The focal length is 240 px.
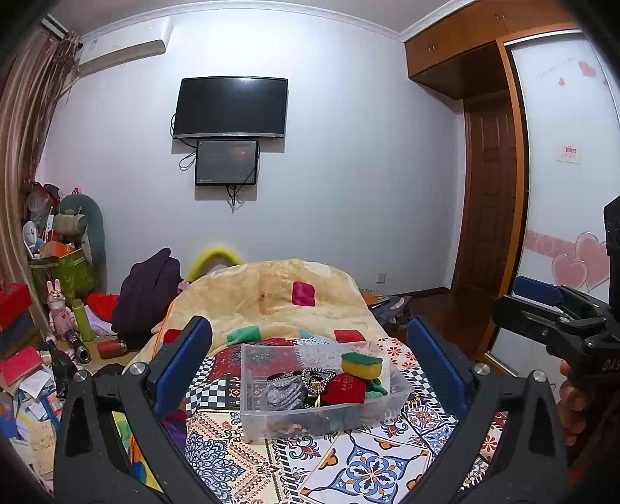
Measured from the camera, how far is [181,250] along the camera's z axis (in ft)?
4.834

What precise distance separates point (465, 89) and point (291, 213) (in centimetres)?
200.9

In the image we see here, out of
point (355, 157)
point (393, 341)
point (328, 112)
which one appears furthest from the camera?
point (355, 157)

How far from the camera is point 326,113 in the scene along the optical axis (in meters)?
1.506

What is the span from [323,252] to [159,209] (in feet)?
4.016

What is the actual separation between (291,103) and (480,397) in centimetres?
175.0

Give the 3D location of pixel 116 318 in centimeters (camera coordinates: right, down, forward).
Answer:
(-69.2, 24.5, 61.4)

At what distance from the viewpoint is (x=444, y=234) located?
208.2 centimetres

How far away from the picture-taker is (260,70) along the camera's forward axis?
129.8 cm

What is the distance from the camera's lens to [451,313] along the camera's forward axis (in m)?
1.851

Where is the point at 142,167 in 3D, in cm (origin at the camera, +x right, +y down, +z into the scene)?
(-113.5, -56.3, 124.9)

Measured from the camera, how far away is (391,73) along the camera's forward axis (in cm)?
154.6

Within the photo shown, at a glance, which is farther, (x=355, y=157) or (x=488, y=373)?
(x=355, y=157)

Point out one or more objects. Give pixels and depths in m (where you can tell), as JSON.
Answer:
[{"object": "clear plastic bin", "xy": [271, 422]}, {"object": "dark garment", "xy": [147, 294], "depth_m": 0.703}, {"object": "yellow-green sponge", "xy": [361, 365], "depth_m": 0.315}, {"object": "patterned cloth", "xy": [368, 465]}, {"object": "red pouch", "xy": [344, 387], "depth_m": 0.297}]

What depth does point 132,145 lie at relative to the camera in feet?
3.872

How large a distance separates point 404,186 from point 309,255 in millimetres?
976

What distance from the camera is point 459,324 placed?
1.647m

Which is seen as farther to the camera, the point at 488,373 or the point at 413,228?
the point at 413,228
